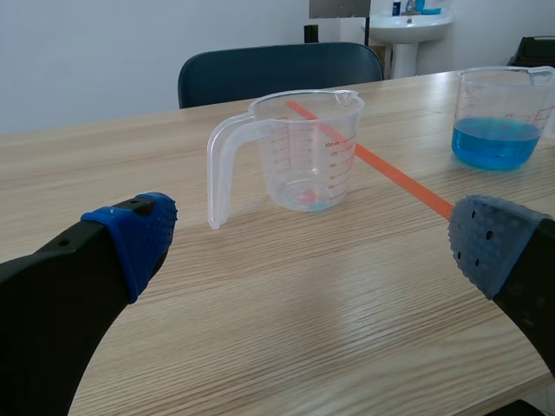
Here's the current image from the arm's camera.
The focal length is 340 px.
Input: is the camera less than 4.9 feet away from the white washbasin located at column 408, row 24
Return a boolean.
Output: false
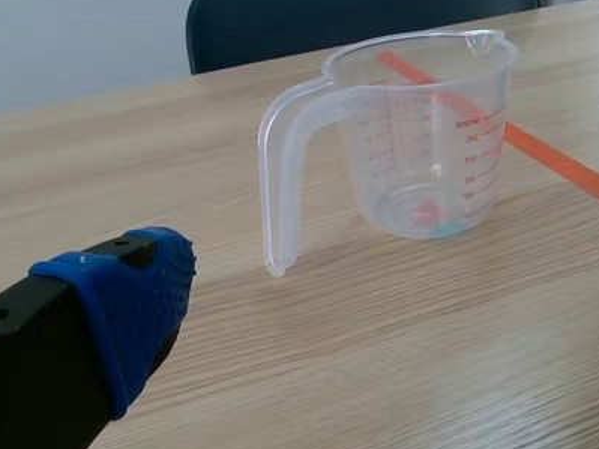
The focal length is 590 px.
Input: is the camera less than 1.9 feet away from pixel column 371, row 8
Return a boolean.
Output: false
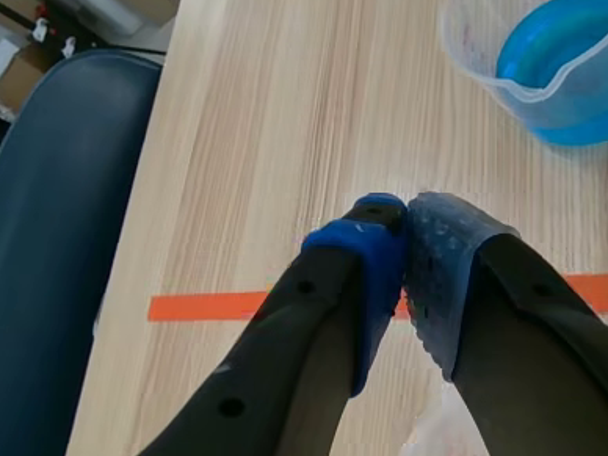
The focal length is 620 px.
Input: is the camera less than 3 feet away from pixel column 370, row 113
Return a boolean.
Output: true
